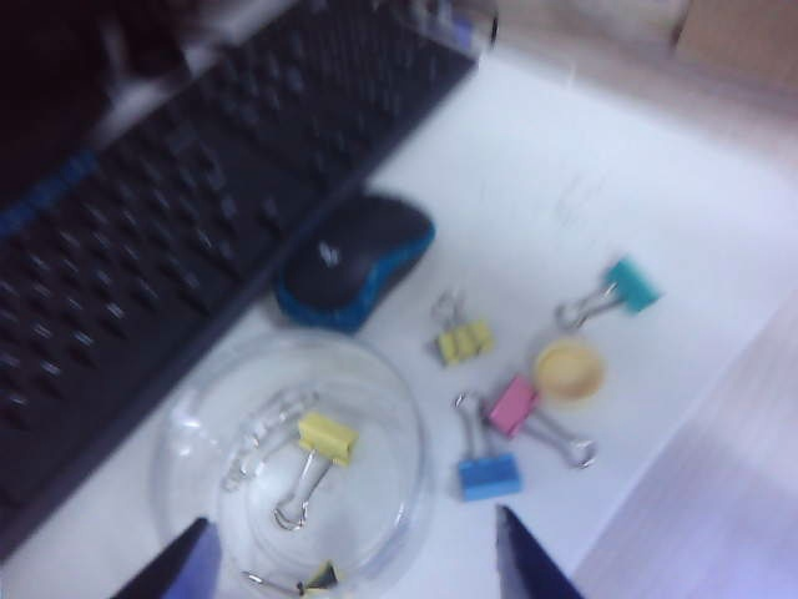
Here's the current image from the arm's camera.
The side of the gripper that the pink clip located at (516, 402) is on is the right.
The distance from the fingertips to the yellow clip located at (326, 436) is 165 millimetres.
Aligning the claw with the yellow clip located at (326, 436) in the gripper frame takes 30 millimetres to the left and 98 millimetres down.
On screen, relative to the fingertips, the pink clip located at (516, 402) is higher.
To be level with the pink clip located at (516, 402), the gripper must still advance 142 millimetres.
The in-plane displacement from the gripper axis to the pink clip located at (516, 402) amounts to 57 millimetres to the right and 89 millimetres down.
